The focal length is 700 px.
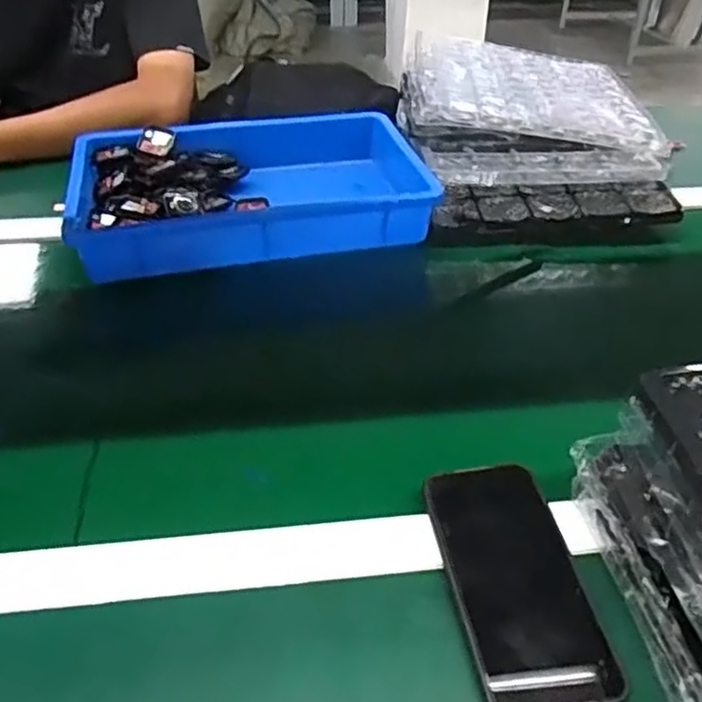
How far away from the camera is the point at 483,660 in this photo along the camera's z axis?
0.393 meters

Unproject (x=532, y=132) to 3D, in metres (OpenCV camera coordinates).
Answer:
(0.196, -0.236, 0.749)

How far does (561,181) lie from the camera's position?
30.27 inches

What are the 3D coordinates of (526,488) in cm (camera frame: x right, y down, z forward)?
(11.8, 9.2, 47.6)

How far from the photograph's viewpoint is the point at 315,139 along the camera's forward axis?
863 millimetres

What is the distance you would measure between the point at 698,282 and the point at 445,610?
111.7 centimetres

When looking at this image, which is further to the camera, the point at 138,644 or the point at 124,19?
the point at 124,19

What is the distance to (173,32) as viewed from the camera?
3.197 feet

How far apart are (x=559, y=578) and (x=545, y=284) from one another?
0.522 meters

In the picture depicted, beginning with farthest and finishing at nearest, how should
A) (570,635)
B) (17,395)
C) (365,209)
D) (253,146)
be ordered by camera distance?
(17,395) → (253,146) → (365,209) → (570,635)

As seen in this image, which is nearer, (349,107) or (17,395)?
(349,107)

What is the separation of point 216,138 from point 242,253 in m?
0.198

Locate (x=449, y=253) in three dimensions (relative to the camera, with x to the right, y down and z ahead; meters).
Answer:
(0.109, -0.108, 0.772)

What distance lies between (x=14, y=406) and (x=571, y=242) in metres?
1.205

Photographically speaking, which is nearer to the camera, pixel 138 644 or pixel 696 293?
pixel 138 644

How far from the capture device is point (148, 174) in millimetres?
775

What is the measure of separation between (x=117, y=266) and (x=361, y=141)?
1.166 ft

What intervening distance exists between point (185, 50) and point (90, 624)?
782mm

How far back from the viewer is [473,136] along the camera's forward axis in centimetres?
84.0

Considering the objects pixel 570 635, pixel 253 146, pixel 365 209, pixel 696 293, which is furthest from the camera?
pixel 696 293

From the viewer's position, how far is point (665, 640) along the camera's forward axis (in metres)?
0.388

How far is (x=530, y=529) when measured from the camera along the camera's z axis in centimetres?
45.6

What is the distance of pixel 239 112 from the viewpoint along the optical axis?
2.916ft
